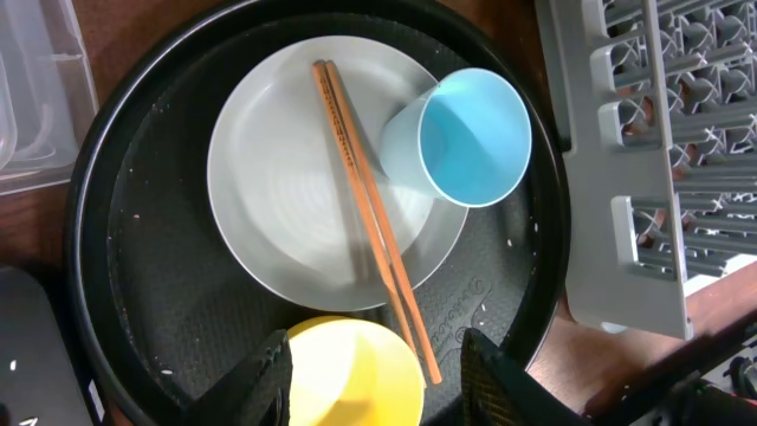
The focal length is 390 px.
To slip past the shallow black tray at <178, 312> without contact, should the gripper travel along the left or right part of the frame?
right
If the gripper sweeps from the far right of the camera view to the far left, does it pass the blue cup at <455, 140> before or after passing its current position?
before
